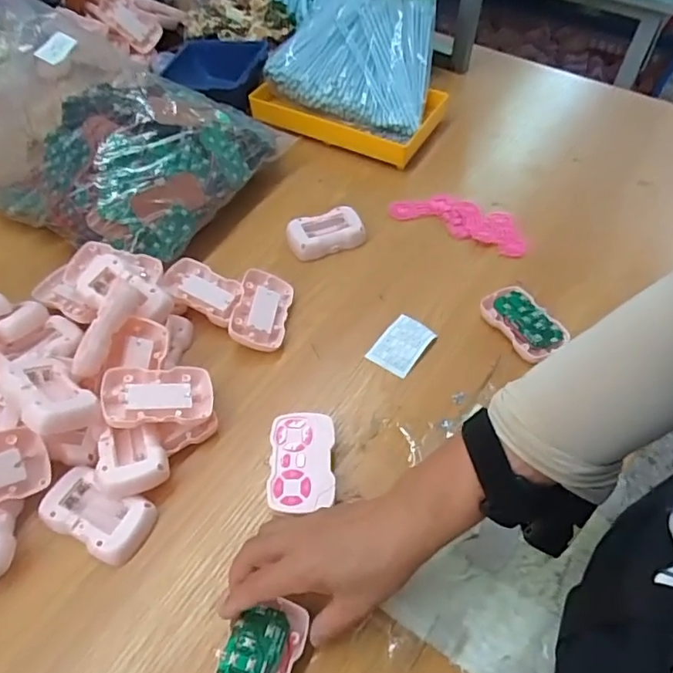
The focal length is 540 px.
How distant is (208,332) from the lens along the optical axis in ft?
1.90

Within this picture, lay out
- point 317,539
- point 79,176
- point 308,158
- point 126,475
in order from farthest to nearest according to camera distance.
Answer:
point 308,158 → point 79,176 → point 126,475 → point 317,539

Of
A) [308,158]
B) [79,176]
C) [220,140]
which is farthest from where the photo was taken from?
[308,158]

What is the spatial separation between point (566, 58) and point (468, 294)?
1.96m

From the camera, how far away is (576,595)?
33.6 centimetres

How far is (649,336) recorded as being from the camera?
31.3 cm

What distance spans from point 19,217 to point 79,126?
5.53 inches

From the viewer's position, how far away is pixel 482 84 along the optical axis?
0.96m

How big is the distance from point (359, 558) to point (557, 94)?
35.94 inches

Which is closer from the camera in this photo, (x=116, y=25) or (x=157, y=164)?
(x=157, y=164)

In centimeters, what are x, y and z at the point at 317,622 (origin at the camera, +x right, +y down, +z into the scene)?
(-1.3, 20.2, 37.6)

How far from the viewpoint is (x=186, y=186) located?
0.61 metres

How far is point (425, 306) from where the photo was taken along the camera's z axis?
614 millimetres

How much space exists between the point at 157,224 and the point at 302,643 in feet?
1.43

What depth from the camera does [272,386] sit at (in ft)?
1.77

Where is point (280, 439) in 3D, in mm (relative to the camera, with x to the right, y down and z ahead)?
(-49, 92, 479)

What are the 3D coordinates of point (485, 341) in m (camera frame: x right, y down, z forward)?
(0.161, 0.006, 0.579)

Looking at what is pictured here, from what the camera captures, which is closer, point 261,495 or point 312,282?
point 261,495

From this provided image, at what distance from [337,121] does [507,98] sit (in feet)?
1.09

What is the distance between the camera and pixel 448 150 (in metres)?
0.81

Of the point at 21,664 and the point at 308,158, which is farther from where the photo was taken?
the point at 308,158

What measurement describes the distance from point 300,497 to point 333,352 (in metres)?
0.17

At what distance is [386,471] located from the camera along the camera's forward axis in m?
0.48
